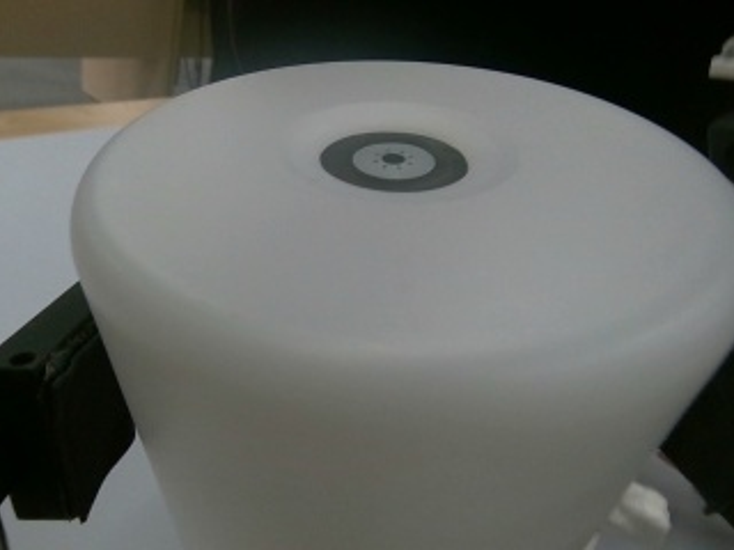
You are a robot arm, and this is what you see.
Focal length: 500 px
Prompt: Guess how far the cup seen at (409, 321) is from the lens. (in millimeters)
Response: 45 millimeters from the camera.

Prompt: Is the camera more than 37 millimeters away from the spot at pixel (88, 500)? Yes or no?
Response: Yes

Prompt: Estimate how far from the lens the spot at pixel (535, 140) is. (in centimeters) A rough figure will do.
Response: 7 centimeters, roughly.

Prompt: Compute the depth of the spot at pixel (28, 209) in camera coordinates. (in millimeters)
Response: 284 millimeters or so.

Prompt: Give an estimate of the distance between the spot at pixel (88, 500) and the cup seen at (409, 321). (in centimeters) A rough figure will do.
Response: The distance is about 6 centimeters.

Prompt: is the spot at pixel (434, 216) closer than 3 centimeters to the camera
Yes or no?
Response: No

